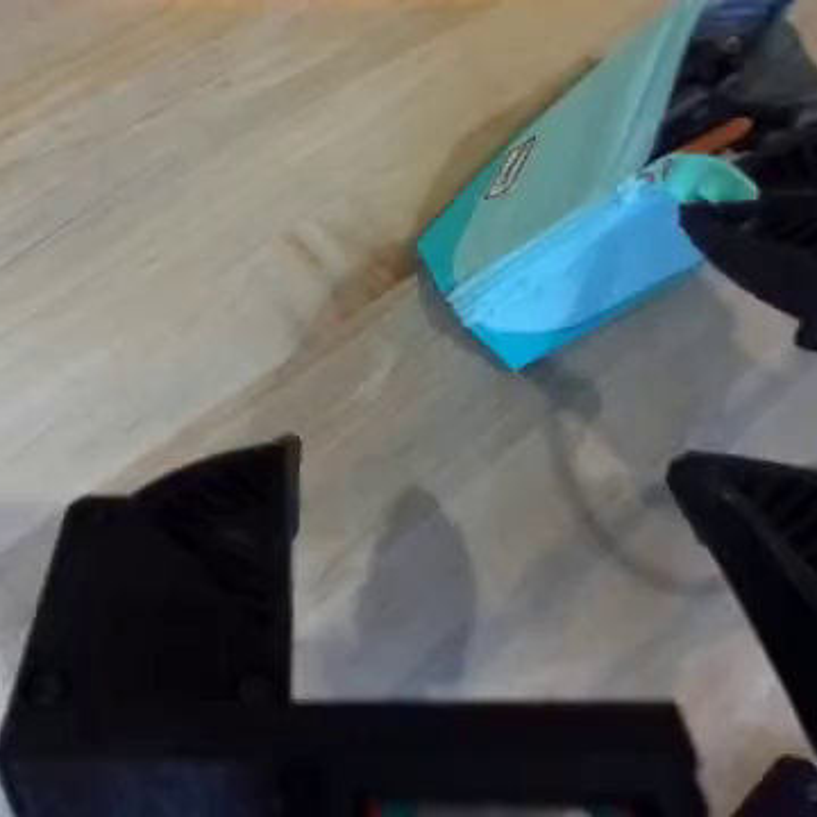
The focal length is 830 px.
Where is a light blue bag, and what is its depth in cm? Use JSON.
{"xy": [559, 241], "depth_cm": 31.7}
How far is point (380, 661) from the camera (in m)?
0.34
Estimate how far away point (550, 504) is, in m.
0.38
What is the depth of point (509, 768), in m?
0.10
